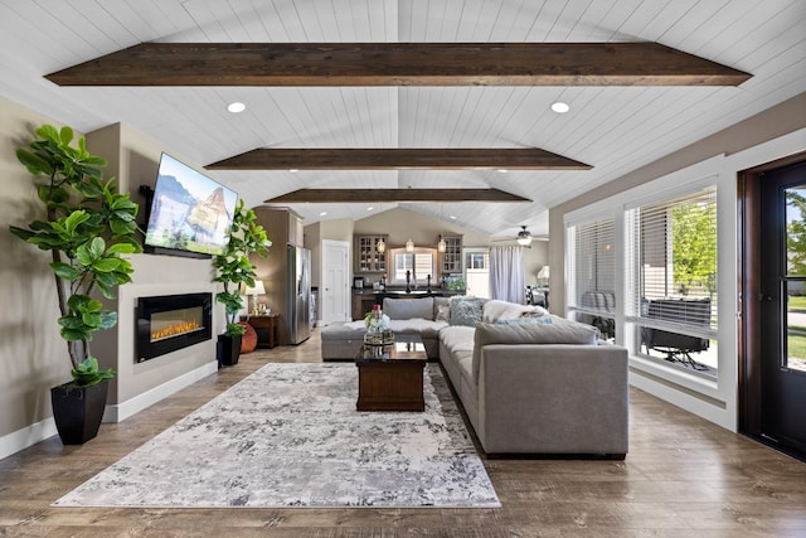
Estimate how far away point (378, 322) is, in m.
4.03
